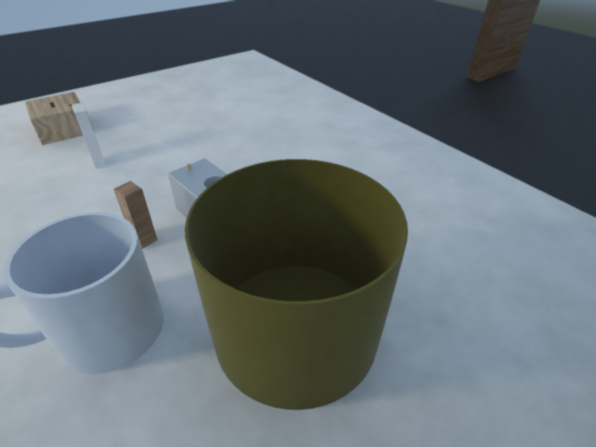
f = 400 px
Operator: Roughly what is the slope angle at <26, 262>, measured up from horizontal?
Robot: around 90°
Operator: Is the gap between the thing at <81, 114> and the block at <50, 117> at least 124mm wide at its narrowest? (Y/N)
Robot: N
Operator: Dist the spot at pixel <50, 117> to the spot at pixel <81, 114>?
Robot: around 114mm
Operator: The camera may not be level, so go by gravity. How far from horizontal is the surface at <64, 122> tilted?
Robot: around 90°
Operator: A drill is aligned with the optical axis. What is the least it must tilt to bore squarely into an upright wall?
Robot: around 41°
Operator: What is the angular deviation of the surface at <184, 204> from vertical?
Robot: around 0°
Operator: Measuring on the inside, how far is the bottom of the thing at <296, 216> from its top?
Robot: around 114mm
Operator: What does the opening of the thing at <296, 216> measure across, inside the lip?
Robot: around 133mm
